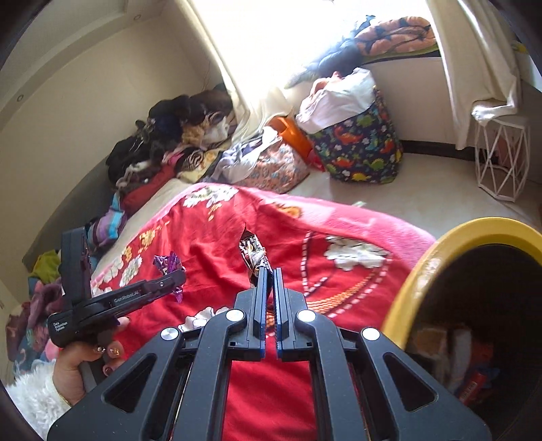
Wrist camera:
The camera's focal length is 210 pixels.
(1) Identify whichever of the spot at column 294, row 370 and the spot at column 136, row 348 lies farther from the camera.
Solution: It's the spot at column 136, row 348.
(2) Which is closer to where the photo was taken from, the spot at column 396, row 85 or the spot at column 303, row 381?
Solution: Closer: the spot at column 303, row 381
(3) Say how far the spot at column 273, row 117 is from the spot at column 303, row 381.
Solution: Straight line: 163.7 cm.
